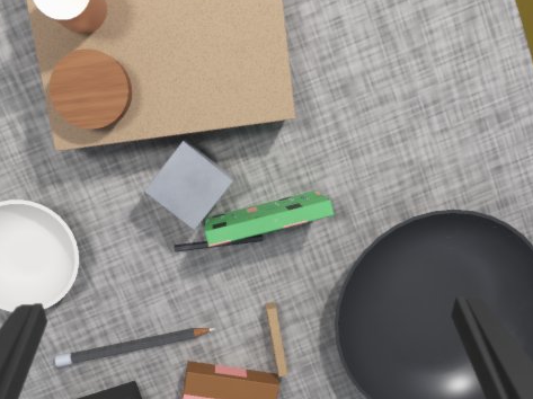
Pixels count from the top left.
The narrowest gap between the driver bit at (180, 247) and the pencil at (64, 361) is 68mm.
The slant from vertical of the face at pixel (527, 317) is 48 degrees.
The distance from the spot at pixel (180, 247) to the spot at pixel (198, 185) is 73mm.
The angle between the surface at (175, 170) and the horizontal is 0 degrees.
